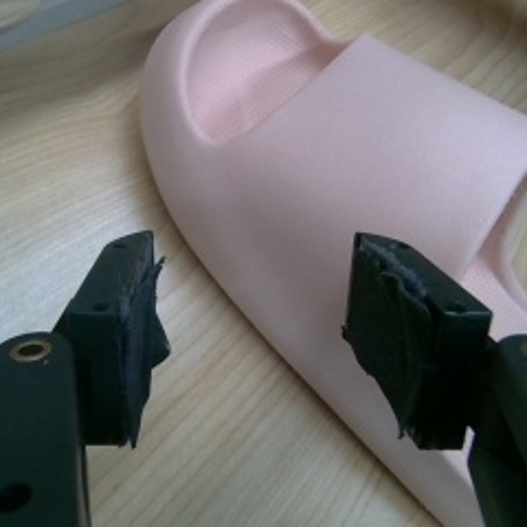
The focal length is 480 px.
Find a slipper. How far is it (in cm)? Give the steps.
Position in the image: (321, 141)
Opposite edges: (281, 355), (425, 68)
Span in pixels = √((425 − 281)² + (355 − 68)²) = 321 px
True span ≈ 10.8 cm
Depth = focal length × true span / span in pixels = 480 × 10.8 / 321 = 16.1 cm
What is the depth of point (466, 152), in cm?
13.6
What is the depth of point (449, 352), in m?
0.075
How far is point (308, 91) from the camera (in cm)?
15.5
